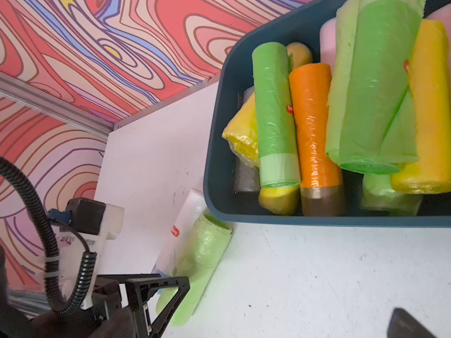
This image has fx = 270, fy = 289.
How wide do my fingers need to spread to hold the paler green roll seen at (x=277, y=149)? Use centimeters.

roughly 3.9cm

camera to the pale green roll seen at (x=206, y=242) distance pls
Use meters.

roughly 0.357m

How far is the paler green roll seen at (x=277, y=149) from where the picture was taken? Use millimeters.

roughly 285mm

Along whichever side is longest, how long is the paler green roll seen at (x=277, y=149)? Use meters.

roughly 0.154m

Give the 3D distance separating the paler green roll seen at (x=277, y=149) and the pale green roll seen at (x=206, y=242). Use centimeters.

roughly 15.7cm

